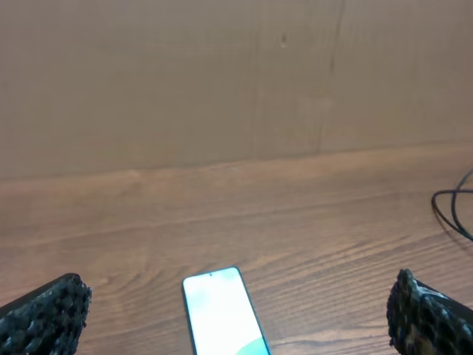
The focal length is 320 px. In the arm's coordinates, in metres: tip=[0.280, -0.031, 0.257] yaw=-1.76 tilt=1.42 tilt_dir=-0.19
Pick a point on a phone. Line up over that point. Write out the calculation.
Phone: pixel (227, 331)
Spot straight below the gripper: below the image
Gap right in the image ≈ -0.006 m
Gap up in the image ≈ 0.136 m
Image right, in the arm's axes = (cos(yaw), sin(yaw)) = (cos(-1.76), sin(-1.76)) = (-0.188, -0.982)
Image up, in the arm's axes = (-sin(yaw), cos(yaw)) = (0.982, -0.188)
Move = gap right · image right + gap up · image up = -0.006 · (-0.188, -0.982) + 0.136 · (0.982, -0.188) = (0.135, -0.020) m
New position = tip + move = (0.280, -0.031) + (0.135, -0.020) = (0.415, -0.051) m
Distance to move = √(0.135² + (-0.020)²) = 0.136 m
Already lined up (within 0.02 m)? 0.136 ≥ 0.02, so no
